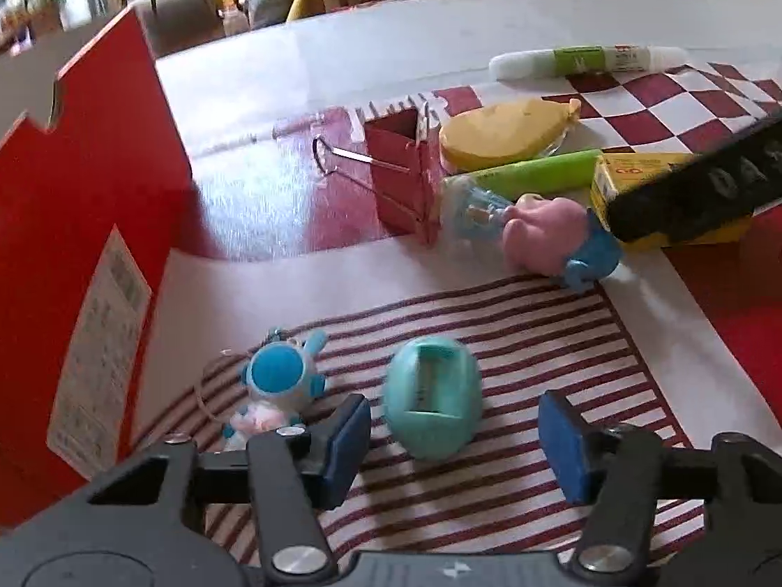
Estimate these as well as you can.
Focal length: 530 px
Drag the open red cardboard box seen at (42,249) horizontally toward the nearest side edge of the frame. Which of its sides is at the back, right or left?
Right.

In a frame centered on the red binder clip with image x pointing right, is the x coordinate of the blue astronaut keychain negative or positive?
Negative.

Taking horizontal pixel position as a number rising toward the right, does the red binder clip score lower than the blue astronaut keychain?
No.

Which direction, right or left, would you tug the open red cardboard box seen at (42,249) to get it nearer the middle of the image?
Right.

